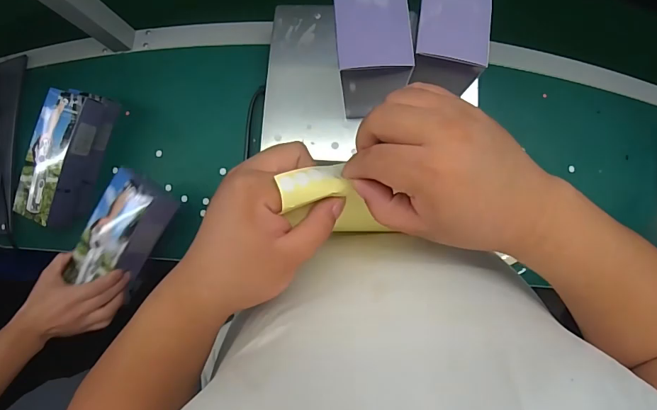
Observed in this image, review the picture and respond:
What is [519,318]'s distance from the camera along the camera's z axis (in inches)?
10.63

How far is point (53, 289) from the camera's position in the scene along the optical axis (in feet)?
1.531

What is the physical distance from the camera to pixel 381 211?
0.885 feet

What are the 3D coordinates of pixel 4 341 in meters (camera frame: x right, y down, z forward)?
(-0.409, 0.150, 0.415)

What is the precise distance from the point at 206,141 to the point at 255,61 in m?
0.147

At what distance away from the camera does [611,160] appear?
1.951 ft

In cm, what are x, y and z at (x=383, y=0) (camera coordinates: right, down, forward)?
(4.5, -18.0, 34.9)

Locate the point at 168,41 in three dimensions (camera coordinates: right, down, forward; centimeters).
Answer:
(-26.0, -27.6, 65.0)

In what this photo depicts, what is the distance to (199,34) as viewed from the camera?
2.148ft

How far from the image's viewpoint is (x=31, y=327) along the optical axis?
0.441 meters

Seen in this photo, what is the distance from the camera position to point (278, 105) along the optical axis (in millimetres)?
550

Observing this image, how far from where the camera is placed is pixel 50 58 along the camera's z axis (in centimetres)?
64.5

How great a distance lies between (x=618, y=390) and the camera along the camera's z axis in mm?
192
